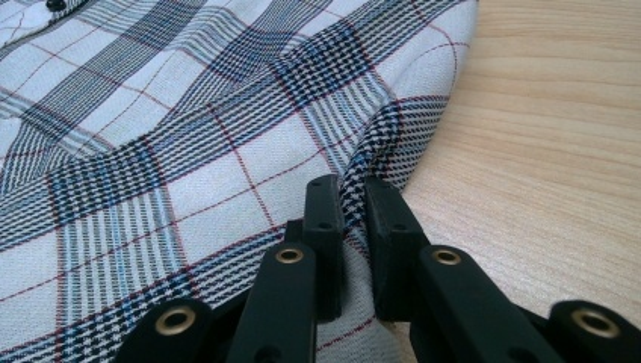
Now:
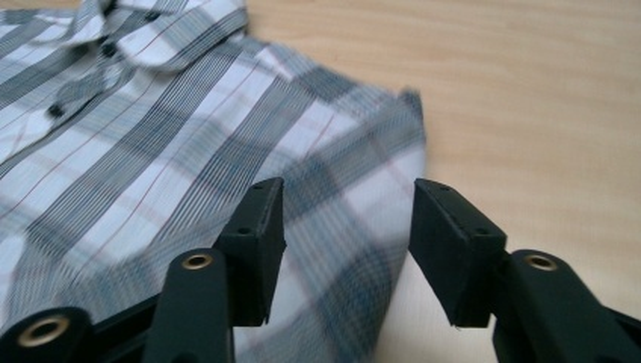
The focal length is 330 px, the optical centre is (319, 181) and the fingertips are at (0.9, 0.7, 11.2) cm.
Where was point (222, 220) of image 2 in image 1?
[238, 101]
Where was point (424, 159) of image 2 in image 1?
[473, 11]
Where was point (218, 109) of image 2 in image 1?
[235, 0]
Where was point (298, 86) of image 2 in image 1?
out of view
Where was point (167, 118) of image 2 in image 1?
[177, 9]
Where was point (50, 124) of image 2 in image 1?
[48, 18]
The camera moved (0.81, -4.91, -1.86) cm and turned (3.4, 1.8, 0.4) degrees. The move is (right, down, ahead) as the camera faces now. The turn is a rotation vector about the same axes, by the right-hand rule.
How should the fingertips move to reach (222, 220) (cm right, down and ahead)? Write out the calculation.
Match in image 1: (238, 101)
Lens distortion: small
Without the rotation = (238, 101) rotated by (-3.4, -1.8, -0.4) degrees = (228, 121)
Shift in y = 121 - 220 = -99 px
Pixels from centre = 121 - 181 = -60 px
Depth = (focal length · move down - pixels from centre · move ahead) / shift = (330 · (-4.91) - (-60) · (-1.86)) / (-99) = (-1620.3 - 111.6) / (-99) = -1731.9 / (-99) = 17.5 cm
Right of the camera = (x - centre x) · depth / focal length = (222 - 319) · 17.5 / 330 = -5.1 cm
Down from the camera = (y - centre y) · depth / focal length = (220 - 181) · 17.5 / 330 = 2.1 cm
Offset = (right, down, depth) - fingertips = (-5.1, 2.1, 17.5) - (0.9, 0.7, 11.2) = (-6.0, 1.4, 6.3) cm
Would closing now pinch that exact spot? no
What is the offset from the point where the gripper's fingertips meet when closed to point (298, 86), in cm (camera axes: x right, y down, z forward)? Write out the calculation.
Match in image 1: out of view, so can't triangulate
Depth ≈ 22.8 cm
Right of the camera = (x - centre x) · depth / focal length = (298 - 319) · 22.8 / 330 = -1.5 cm
Down from the camera = (y - centre y) · depth / focal length = (86 - 181) · 22.8 / 330 = -6.6 cm
Offset = (right, down, depth) - fingertips = (-1.5, -6.6, 22.8) - (0.9, 0.7, 11.2) = (-2.4, -7.3, 11.6) cm
Would closing now pinch that exact spot? no
